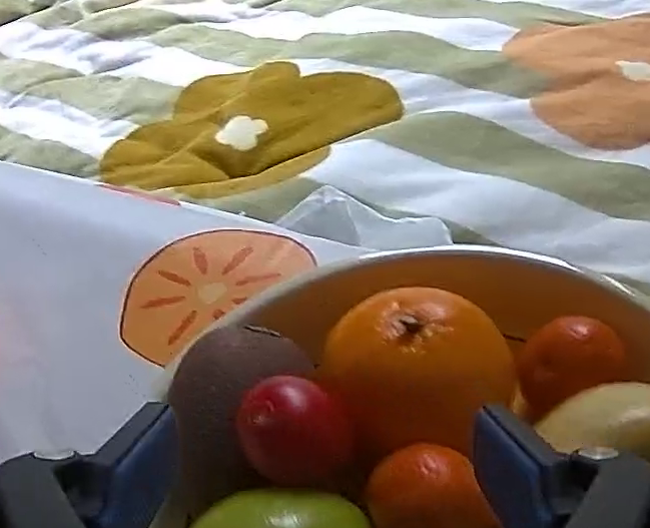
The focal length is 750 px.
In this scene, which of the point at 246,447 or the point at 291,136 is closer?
the point at 246,447

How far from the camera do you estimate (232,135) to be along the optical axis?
0.734 m

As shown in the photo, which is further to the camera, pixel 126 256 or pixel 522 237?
pixel 522 237

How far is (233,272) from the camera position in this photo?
0.324 m

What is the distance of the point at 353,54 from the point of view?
31.51 inches

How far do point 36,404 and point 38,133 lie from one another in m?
0.615

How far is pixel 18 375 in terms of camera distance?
0.296 metres

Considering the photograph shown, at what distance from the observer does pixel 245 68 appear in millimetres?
843

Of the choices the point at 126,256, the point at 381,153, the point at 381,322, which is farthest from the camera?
the point at 381,153

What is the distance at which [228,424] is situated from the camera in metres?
0.212

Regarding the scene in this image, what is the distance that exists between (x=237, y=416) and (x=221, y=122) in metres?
0.586

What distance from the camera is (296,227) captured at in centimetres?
47.4

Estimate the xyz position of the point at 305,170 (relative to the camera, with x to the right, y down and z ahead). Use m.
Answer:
(-0.016, -0.080, 0.641)

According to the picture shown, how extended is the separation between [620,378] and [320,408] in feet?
0.318

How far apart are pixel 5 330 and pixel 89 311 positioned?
42 millimetres

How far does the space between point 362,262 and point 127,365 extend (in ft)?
0.345

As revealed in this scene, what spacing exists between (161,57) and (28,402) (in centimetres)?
68.8

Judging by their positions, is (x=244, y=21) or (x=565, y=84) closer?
(x=565, y=84)

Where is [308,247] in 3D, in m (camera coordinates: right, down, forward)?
(-0.007, -0.007, 0.334)

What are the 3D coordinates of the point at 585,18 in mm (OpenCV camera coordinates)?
(304, -284, 800)

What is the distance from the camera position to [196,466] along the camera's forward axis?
21.3 centimetres

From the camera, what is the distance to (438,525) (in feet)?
0.584

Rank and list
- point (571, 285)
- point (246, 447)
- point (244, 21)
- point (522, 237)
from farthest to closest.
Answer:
point (244, 21), point (522, 237), point (571, 285), point (246, 447)
